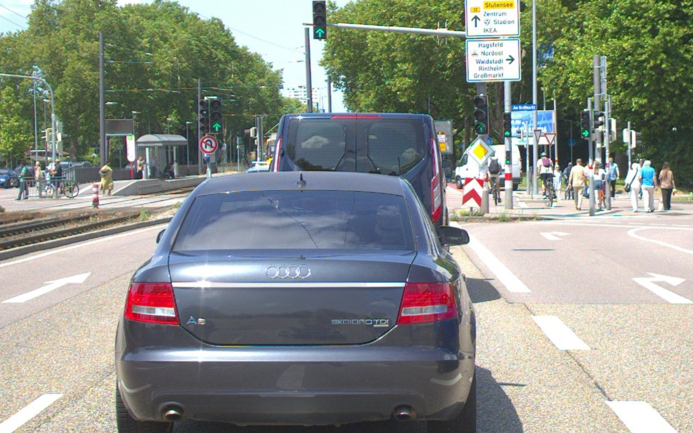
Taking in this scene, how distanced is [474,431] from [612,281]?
521 inches

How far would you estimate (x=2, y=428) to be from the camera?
9.80 meters

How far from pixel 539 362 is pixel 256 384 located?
17.3ft

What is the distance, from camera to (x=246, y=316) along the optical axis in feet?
26.9

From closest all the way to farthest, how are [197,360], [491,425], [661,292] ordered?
[197,360]
[491,425]
[661,292]

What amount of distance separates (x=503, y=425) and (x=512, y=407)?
653 mm

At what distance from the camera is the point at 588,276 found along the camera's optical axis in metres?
22.7

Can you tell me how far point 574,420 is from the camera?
1013 centimetres

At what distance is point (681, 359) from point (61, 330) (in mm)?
5489

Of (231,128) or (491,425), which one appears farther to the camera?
(231,128)

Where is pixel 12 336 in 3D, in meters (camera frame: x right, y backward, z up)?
(-2.85, -15.00, -1.02)

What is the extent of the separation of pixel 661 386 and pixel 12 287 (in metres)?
11.0

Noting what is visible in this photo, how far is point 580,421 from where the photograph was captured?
33.1 ft

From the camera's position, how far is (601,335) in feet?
49.4

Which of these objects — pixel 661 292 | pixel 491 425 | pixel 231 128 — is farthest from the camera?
pixel 231 128

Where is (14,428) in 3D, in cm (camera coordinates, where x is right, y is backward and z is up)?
(-184, -975, -117)

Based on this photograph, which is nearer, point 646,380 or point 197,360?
point 197,360

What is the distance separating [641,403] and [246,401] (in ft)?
11.8

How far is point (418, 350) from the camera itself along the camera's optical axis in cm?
821

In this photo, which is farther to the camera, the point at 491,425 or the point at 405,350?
the point at 491,425

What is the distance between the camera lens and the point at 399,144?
2028cm

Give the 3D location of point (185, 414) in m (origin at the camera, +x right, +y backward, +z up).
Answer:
(-0.76, -8.23, -0.93)

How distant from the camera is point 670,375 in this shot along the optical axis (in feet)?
40.1
